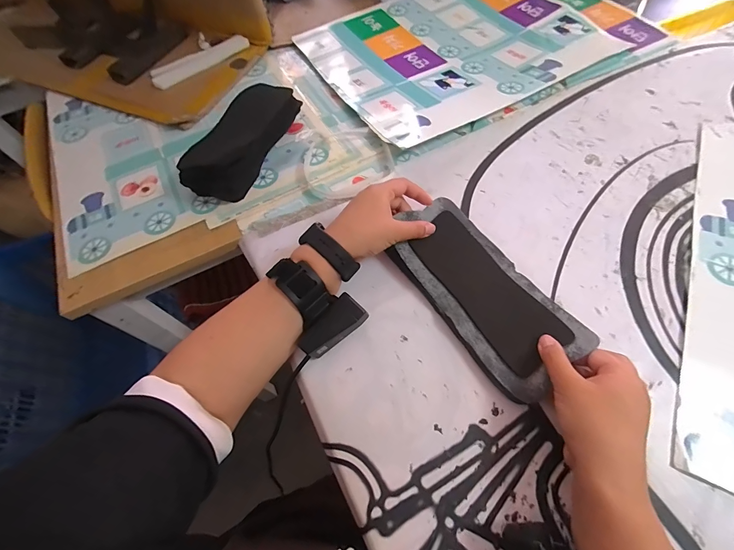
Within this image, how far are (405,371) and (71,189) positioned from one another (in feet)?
1.76

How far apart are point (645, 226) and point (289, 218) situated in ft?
1.42

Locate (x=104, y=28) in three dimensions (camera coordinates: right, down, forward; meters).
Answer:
(-0.511, -0.481, 0.670)

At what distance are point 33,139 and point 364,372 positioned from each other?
2.282 ft

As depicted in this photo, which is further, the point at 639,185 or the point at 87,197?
the point at 87,197

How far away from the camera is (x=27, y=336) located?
100.8 centimetres

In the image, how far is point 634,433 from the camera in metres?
0.25

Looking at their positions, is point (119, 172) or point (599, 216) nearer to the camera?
point (599, 216)

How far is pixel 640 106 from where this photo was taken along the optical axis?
1.667 feet

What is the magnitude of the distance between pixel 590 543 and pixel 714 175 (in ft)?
1.54

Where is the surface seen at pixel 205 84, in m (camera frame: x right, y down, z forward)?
(-0.288, -0.340, 0.615)

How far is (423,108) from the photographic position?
512 mm

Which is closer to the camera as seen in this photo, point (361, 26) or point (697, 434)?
point (697, 434)

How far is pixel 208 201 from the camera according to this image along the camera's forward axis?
46.6 centimetres

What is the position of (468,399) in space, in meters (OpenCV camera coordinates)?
(0.097, 0.119, 0.330)

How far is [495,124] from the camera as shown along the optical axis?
1.663ft

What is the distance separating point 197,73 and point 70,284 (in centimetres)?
42.3

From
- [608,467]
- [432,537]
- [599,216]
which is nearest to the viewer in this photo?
[608,467]

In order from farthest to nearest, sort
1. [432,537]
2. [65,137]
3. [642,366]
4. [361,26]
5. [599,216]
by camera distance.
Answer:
[361,26] > [65,137] > [599,216] > [642,366] > [432,537]

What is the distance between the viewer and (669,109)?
50.3 cm

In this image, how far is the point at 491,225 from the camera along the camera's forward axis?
42.6 cm

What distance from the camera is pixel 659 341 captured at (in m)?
0.35

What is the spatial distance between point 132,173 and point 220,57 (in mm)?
279
